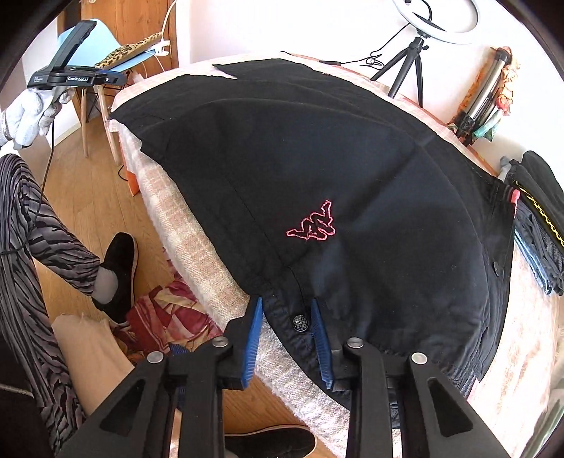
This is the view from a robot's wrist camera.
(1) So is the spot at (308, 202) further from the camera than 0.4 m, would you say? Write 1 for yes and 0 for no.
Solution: 0
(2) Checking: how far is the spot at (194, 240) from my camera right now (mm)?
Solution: 150 mm.
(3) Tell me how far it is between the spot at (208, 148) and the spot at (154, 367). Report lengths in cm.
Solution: 17.3 cm.
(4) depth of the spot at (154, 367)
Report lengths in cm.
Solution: 5.7 cm.
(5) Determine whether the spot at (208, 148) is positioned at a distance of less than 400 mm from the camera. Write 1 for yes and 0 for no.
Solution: 1
